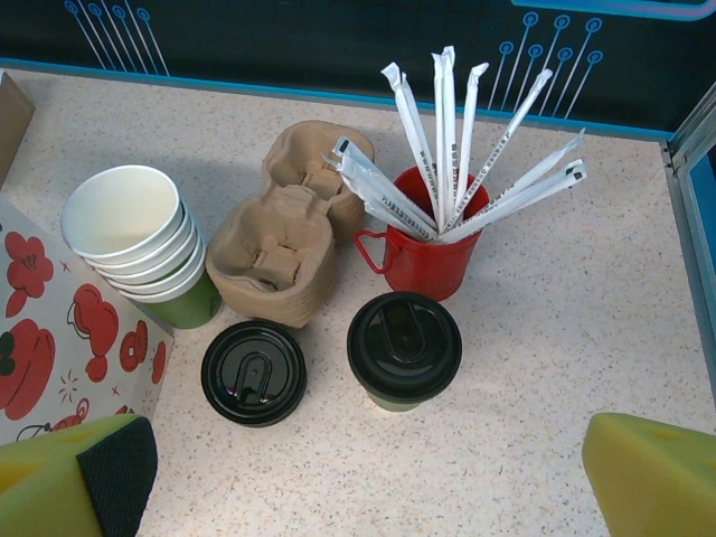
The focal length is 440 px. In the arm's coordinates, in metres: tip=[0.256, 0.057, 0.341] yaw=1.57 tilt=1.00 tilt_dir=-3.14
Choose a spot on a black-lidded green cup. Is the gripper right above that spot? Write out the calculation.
Black-lidded green cup: pixel (403, 350)
Going straight down, the gripper lands at: (367, 510)
Gap right in the picture ≈ 0.028 m
Gap up in the picture ≈ 0.100 m
Picture right, in the arm's axes = (cos(yaw), sin(yaw)) = (cos(1.57), sin(1.57)) = (0.001, 1.000)
Picture up, in the arm's axes = (-sin(yaw), cos(yaw)) = (-1.000, 0.001)
Move = gap right × picture right + gap up × picture up = 0.028 × (0.001, 1.000) + 0.100 × (-1.000, 0.001) = (-0.100, 0.028) m
Goal = tip + move = (0.256, 0.057) + (-0.100, 0.028) = (0.156, 0.085) m
Length of the move = √((-0.100)² + 0.028²) = 0.104 m
Lined up (within 0.02 m)? 0.104 ≥ 0.02, so no
